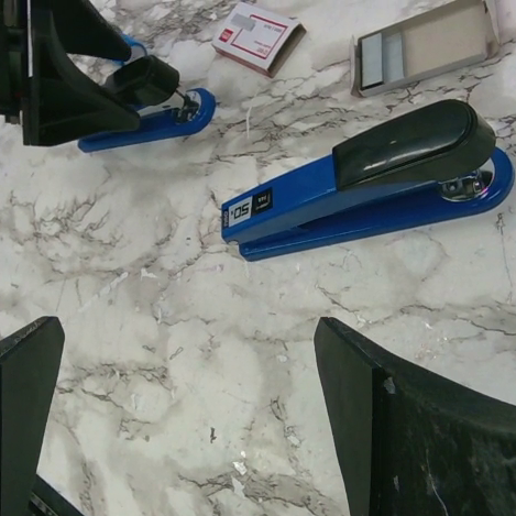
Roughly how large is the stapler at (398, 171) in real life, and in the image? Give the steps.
Physical span ≈ 14.2 cm
Edges: (223, 216), (497, 147)
Span in the image = √((497 − 223)² + (216 − 147)²) = 283 px
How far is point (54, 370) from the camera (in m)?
0.14
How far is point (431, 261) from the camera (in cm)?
24.3
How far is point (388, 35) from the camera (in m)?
0.28
